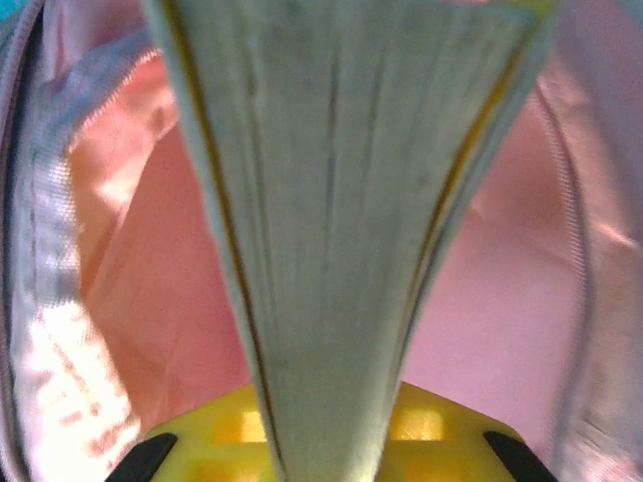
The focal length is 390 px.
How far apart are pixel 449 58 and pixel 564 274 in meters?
0.156

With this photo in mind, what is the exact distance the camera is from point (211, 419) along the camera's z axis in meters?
0.068

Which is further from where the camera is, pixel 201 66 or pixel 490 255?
pixel 490 255

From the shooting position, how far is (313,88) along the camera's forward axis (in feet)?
0.172

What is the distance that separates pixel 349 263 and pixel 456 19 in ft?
0.119

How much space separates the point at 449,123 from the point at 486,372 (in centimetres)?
17.2

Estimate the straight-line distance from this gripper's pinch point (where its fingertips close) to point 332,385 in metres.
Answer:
0.037

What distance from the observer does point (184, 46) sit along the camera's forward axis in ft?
0.163

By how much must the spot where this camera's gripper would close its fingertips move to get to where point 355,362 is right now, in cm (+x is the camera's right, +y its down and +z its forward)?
(0.3, -1.7, -3.5)

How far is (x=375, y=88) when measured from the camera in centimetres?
5.3

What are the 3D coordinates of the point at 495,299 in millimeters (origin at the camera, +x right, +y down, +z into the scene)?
(83, 26, 187)

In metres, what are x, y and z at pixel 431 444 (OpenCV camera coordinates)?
(0.017, 0.031, 0.060)

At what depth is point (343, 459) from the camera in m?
0.063

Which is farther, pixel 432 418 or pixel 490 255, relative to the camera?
pixel 490 255

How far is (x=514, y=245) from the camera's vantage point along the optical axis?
18.1cm

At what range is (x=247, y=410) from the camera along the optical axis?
71 mm

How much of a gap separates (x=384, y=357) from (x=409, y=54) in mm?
43

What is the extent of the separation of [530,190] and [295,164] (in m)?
0.150

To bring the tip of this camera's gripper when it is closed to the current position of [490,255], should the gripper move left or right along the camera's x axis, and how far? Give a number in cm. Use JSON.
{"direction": "right", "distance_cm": 7.8}

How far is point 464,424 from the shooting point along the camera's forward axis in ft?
0.213

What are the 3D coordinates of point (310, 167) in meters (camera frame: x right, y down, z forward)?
(-0.002, -0.011, 0.055)

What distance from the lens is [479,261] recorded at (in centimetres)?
18.7

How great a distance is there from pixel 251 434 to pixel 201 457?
0.015 metres
